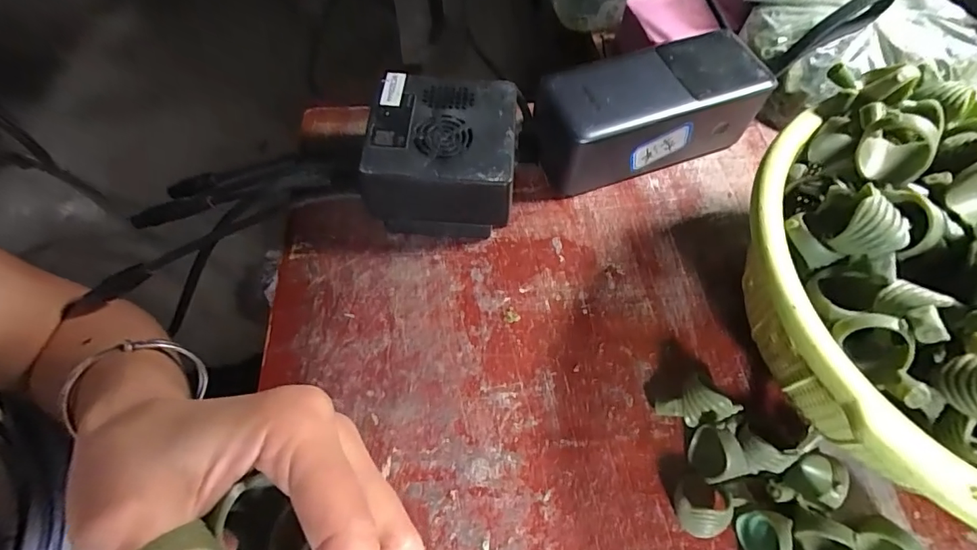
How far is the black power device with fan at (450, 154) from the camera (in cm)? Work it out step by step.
Edges: (438, 77), (438, 236)
Real size ≈ 8.8 cm
Apparent size = 236 − 77 = 159 px
Focal length ≈ 480 px
Distance from the camera = focal length × real size ÷ apparent size = 480 × 8.8 ÷ 159 = 26.6 cm
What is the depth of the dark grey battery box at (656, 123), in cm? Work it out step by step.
Edges: (537, 141), (772, 74)
Real size ≈ 14.5 cm
Apparent size = √((772 − 537)² + (141 − 74)²) = 244 px
Distance from the camera = focal length × real size ÷ apparent size = 480 × 14.5 ÷ 244 = 28.5 cm
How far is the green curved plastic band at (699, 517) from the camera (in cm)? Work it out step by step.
Edges: (673, 495), (730, 524)
Real size ≈ 2.7 cm
Apparent size = √((730 − 673)² + (524 − 495)²) = 64 px
Distance from the camera = focal length × real size ÷ apparent size = 480 × 2.7 ÷ 64 = 20.2 cm
